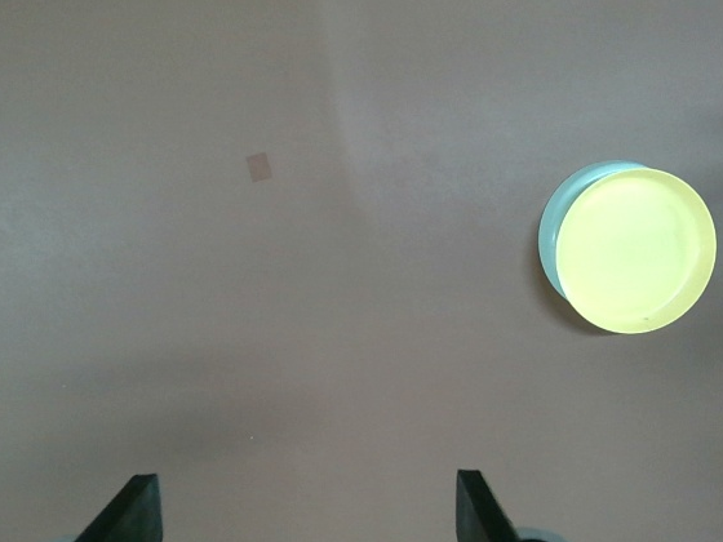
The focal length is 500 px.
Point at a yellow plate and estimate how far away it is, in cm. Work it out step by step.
Pixel: (638, 238)
Opposite edges: (636, 169), (636, 332)
Apparent size = 332 - 169 = 163 px
Real size ≈ 18.6 cm
Distance = focal length * real size / apparent size = 500 * 18.6 / 163 = 57.1 cm
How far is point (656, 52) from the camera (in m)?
0.569
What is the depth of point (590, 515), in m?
0.623
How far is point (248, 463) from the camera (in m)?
0.603
